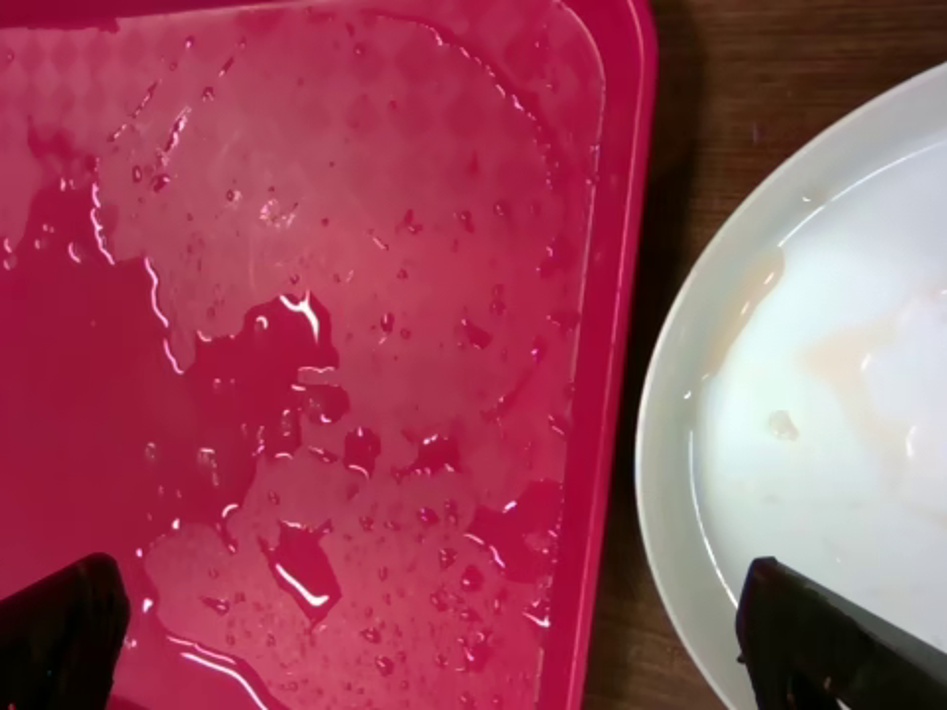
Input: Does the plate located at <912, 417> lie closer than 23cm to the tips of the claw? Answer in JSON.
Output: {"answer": true}
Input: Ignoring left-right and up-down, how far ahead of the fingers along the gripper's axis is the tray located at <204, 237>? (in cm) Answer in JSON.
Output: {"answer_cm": 15.5}
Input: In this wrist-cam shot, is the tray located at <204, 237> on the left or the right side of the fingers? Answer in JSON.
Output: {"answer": "left"}
